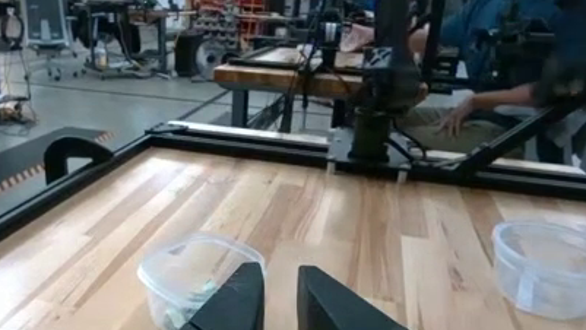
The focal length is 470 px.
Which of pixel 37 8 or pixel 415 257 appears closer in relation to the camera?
pixel 415 257

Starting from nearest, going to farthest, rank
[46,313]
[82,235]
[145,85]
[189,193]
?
1. [46,313]
2. [82,235]
3. [189,193]
4. [145,85]

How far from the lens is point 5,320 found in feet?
1.146

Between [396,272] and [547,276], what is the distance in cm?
13.0

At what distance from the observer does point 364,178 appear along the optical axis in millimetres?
738

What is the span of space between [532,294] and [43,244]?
475 mm

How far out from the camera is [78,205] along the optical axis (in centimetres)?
56.8

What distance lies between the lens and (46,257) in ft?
1.463

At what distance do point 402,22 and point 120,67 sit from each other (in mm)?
5122

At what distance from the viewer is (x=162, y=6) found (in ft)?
16.666

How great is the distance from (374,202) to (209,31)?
14.862 feet

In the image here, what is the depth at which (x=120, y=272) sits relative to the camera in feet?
1.423

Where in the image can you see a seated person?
(481,21)

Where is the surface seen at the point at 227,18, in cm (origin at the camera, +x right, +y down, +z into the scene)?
(-64.9, -141.1, 467.2)

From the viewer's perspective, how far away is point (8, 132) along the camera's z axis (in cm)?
370.4

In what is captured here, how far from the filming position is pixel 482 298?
45.1 cm

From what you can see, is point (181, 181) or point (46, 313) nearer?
point (46, 313)

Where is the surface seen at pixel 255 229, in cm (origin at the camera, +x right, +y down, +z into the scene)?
(-4.5, 7.6, 54.5)
